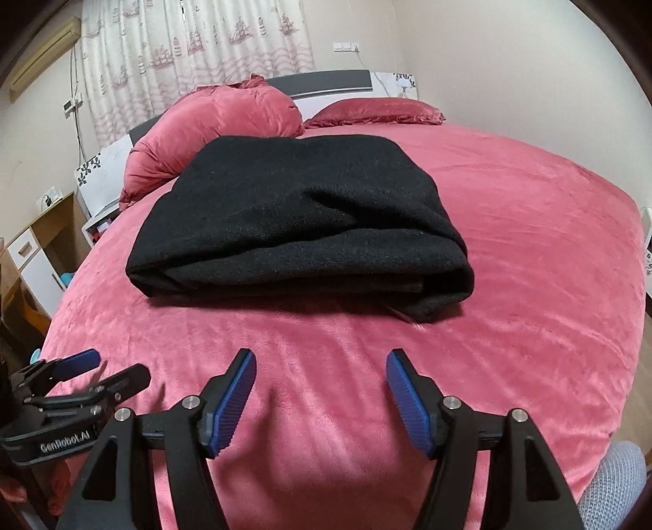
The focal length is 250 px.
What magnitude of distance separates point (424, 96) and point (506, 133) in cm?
88.9

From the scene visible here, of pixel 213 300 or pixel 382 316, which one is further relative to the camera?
pixel 213 300

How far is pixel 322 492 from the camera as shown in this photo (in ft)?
0.292

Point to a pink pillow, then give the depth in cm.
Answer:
(375, 110), 100.7 cm

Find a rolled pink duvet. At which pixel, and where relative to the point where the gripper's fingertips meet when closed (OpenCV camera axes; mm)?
[220,122], offset (-405, -676, 670)

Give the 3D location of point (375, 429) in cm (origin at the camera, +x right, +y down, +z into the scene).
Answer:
(2.8, 7.8, 11.2)

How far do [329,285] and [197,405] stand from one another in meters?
0.116

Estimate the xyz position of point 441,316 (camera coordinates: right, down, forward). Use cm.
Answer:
(8.5, 2.5, 16.0)

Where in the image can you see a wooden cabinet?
(40, 255)

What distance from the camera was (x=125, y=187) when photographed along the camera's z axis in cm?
71.6

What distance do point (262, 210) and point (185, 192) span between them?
115 mm

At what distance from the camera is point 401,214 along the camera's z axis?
5.84 inches

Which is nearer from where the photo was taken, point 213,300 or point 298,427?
point 298,427

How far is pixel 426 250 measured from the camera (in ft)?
0.465

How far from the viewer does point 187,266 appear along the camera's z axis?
0.583ft

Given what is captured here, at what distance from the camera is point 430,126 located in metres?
0.845

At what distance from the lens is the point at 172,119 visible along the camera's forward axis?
29.41 inches

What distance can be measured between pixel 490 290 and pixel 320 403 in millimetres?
155

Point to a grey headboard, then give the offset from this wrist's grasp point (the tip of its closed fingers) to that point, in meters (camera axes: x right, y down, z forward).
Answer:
[326, 82], offset (0.043, -1.526, 1.296)

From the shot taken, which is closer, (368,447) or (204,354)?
(368,447)

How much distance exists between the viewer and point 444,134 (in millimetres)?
676
